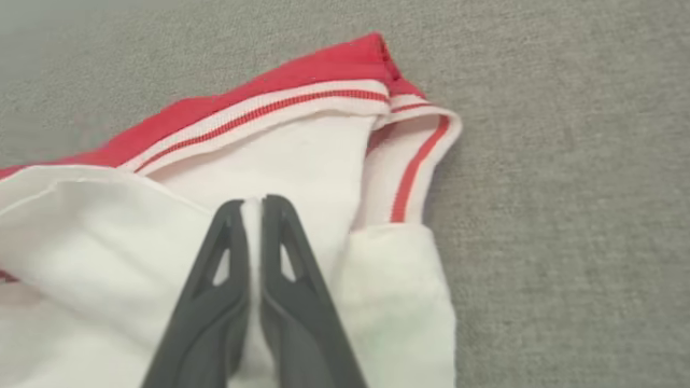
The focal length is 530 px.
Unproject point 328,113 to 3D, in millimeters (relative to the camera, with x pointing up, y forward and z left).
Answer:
(22, 143, 5)

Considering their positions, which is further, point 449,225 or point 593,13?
point 593,13

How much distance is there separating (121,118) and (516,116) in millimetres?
159

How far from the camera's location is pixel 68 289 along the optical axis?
0.400 feet

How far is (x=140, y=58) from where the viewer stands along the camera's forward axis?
25.6 cm

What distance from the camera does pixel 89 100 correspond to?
9.51 inches

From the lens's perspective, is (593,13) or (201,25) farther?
(201,25)

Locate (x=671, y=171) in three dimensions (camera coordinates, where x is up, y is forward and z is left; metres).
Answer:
(0.006, 0.143, -0.078)

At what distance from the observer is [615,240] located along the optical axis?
13.6 centimetres

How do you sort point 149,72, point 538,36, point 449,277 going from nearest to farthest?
point 449,277
point 538,36
point 149,72

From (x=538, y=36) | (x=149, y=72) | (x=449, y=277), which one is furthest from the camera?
(x=149, y=72)

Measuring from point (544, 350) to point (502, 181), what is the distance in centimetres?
4.6

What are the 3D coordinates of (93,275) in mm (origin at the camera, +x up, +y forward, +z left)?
(-20, 121, 61)

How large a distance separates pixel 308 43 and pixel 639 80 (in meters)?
0.12

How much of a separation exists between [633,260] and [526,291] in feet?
0.08

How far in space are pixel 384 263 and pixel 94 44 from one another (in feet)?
0.82

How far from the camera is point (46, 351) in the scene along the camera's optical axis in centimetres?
12.9

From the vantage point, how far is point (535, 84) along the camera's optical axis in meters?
0.17

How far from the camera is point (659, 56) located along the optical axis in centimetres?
16.7

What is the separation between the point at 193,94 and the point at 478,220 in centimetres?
13.1

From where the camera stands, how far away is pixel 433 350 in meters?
0.12

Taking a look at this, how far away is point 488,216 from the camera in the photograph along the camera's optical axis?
0.15 metres

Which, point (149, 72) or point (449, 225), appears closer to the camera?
point (449, 225)
